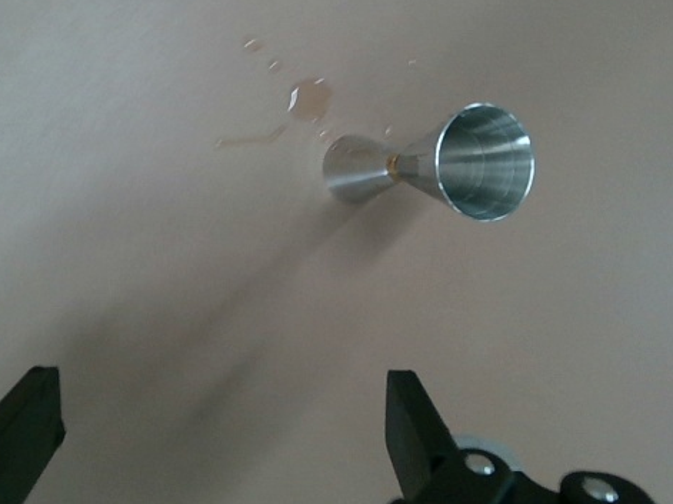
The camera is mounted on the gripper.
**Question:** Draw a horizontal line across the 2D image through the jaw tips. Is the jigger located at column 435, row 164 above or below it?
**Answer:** Above

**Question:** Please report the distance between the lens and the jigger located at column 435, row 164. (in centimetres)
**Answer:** 22 cm

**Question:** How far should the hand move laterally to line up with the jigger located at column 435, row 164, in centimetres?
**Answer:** 8 cm right

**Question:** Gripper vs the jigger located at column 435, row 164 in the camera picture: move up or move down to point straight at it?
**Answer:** Up

